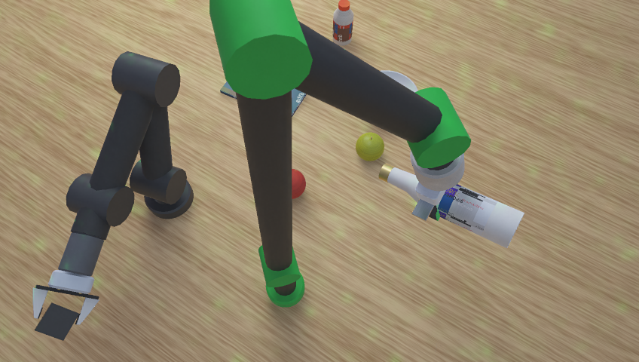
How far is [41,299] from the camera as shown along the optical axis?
29.12 inches

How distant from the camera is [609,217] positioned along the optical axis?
38.92 inches

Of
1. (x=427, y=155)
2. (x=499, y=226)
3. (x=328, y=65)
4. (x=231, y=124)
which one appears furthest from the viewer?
(x=231, y=124)

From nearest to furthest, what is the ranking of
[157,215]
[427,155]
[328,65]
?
[328,65], [427,155], [157,215]

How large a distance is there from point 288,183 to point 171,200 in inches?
20.75

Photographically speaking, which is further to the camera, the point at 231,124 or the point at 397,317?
the point at 231,124

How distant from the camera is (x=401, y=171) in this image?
0.74m

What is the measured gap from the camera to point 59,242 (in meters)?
0.96

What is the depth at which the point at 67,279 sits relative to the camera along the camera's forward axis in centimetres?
75.2

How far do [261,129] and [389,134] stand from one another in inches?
30.04

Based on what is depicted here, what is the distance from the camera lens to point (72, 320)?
0.76 meters

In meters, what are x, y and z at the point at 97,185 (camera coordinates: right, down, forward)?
(-0.401, 0.007, 0.788)

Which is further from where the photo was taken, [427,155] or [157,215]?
[157,215]

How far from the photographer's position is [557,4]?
1.31 meters

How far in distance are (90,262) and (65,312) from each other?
0.298 ft

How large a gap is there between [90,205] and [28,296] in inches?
11.80

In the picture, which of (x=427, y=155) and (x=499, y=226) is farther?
(x=499, y=226)

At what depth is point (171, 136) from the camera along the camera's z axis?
1090 millimetres

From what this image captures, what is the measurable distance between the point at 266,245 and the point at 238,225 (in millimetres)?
367

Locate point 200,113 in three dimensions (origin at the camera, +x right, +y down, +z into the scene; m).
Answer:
(-0.308, -0.174, 1.124)

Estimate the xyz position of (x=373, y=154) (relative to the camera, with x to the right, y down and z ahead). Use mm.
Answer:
(125, -62, 1012)

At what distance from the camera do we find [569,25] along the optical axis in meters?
1.27

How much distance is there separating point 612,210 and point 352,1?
897mm
